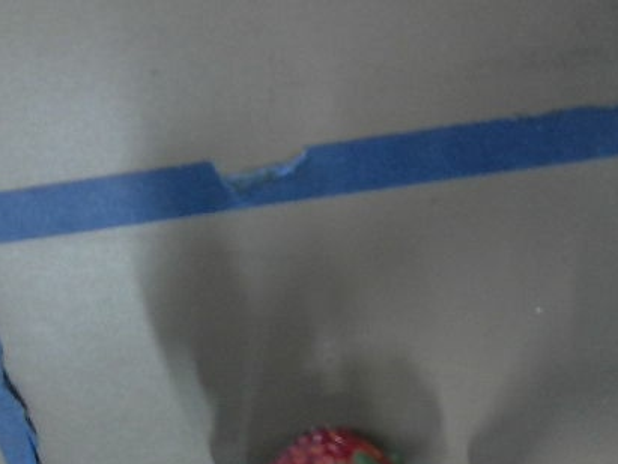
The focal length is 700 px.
Quick sanity check: point (152, 289) more than 2.4 inches out from the camera? True or false?
True.
Given 7 inches, is point (441, 397) nearer the camera than that? True or false?
True.
Give me the range from the camera to point (241, 263). Answer in inches. Leave out the unit.
5.1
camera to point (426, 51) longer than camera to point (221, 422)? True or false?
False.
